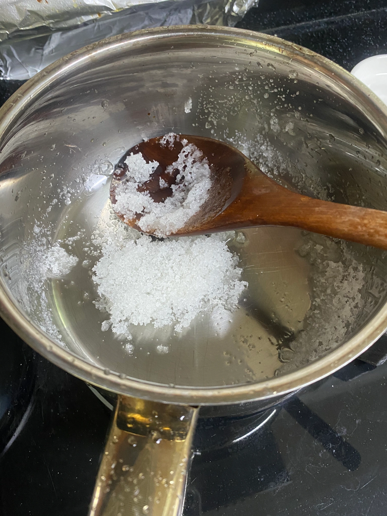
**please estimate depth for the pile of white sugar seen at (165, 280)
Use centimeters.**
26.1 cm.

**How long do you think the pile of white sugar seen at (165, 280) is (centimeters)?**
7.0 cm.

